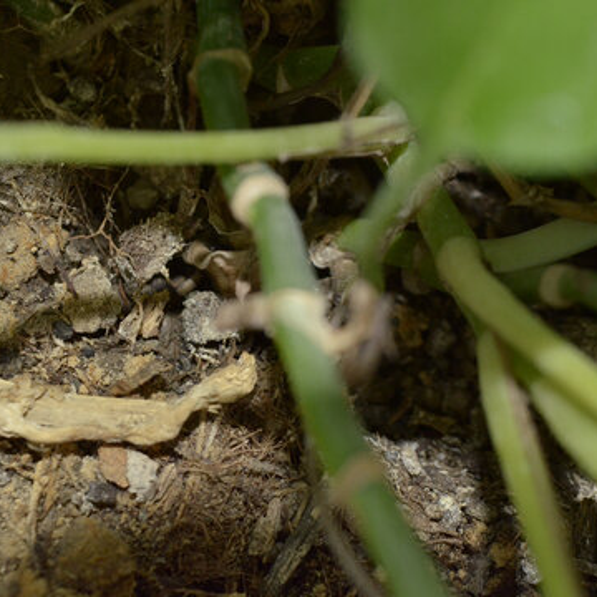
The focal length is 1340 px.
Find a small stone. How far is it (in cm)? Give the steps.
Location: (92, 299)
Endpoints: (90, 332), (95, 259)
Apparent size = sqrt((95 - 90)**2 + (332 - 259)**2) = 73 px
Physical size ~ 1.7 cm
Depth = focal length * physical size / apparent size = 1340 * 1.7 / 73 = 31.2 cm
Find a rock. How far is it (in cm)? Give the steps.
Location: (148, 251)
Endpoints: (125, 281), (173, 216)
Apparent size = sqrt((173 - 125)**2 + (281 - 216)**2) = 81 px
Physical size ~ 1.9 cm
Depth = focal length * physical size / apparent size = 1340 * 1.9 / 81 = 31.4 cm
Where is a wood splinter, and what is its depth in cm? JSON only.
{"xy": [50, 402], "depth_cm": 28.6}
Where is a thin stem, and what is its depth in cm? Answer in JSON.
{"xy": [101, 141], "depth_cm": 21.1}
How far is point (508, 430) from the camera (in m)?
0.246
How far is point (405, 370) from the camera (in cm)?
31.7
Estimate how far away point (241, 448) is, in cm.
29.8
